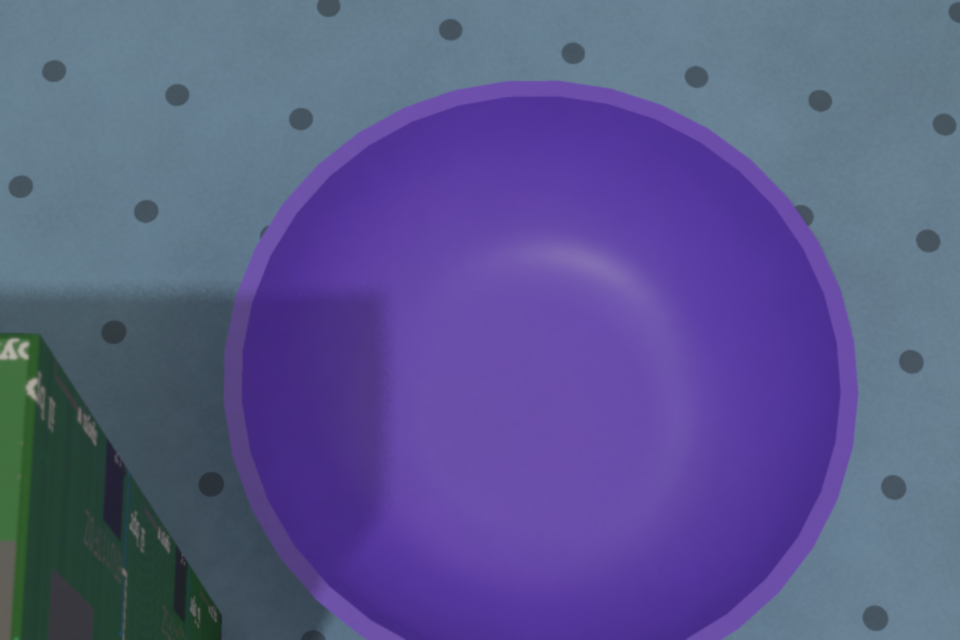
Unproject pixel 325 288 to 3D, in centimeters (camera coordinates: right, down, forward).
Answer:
(-2.8, -0.6, 35.5)

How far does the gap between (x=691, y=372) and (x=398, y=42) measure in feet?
0.285

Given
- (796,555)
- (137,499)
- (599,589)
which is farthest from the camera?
(599,589)

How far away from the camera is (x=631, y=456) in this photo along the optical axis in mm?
359

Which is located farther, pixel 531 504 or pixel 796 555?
pixel 531 504

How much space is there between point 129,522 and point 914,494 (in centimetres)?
17.0

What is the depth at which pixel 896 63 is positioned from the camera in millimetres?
387

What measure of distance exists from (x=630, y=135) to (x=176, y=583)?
0.120 meters

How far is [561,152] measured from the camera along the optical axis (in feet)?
1.183

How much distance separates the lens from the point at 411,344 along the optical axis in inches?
14.33

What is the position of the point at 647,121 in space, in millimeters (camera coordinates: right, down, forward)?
(29, -35, 351)

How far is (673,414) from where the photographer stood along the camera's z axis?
361 millimetres

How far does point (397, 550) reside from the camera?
0.348 metres

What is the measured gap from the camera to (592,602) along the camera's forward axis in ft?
1.133

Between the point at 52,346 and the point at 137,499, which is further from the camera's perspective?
the point at 52,346

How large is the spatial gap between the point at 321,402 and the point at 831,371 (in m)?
0.089

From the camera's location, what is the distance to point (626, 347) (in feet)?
1.197

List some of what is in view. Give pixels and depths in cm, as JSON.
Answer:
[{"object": "bowl", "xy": [540, 374], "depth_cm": 36.3}]
